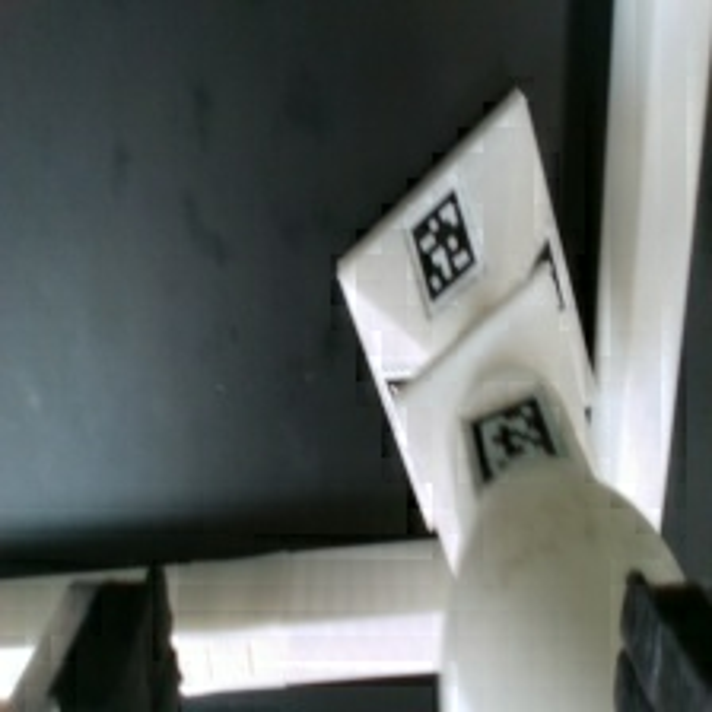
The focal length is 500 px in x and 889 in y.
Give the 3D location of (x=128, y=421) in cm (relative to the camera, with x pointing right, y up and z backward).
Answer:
(-11.2, -1.9, -24.4)

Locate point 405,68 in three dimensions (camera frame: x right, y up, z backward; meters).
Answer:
(0.018, 0.064, -0.203)

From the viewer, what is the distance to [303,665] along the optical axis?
0.783 feet

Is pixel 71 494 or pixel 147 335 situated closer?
pixel 147 335

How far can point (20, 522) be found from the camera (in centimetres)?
25.8

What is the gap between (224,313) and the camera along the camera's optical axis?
0.754ft

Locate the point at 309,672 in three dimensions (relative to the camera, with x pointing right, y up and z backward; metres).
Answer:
(-0.024, -0.086, -0.239)

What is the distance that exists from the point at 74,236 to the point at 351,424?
13.2cm

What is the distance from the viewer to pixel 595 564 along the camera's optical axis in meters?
0.100

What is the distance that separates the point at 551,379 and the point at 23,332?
229mm

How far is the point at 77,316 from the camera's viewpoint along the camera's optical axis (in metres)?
0.231

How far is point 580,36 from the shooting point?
0.200 meters

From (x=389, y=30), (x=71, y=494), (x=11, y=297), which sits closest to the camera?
(x=389, y=30)

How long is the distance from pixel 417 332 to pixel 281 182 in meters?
0.069

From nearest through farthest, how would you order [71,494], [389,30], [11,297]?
[389,30] → [11,297] → [71,494]

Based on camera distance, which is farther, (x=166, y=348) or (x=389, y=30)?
(x=166, y=348)

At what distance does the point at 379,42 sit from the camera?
20.1 cm

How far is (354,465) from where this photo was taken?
0.248 m

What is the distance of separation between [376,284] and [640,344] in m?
0.105

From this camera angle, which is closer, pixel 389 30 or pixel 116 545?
pixel 389 30

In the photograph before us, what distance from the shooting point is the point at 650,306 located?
193 millimetres

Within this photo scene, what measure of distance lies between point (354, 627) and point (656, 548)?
0.531 ft
